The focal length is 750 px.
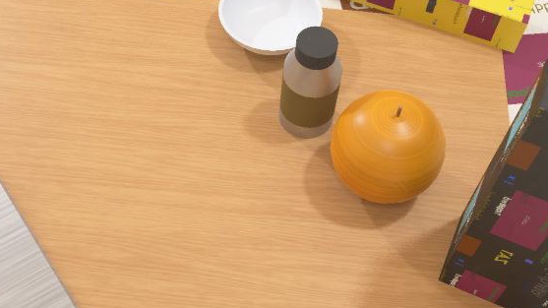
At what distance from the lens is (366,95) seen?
0.545 metres

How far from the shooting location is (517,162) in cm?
40.6

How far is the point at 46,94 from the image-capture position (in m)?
0.610

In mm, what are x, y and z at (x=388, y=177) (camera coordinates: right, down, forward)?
(78, 16, 518)

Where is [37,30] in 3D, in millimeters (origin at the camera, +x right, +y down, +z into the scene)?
(-201, -105, 647)

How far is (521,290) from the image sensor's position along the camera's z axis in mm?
502

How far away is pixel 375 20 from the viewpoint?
0.676 meters

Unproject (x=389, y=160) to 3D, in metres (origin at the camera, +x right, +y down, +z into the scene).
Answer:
(0.078, 0.005, 0.514)

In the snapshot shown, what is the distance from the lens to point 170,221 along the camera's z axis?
552mm

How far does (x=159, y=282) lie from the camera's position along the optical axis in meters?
0.525

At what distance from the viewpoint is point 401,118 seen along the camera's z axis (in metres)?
0.520

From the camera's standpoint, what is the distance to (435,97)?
0.631 m
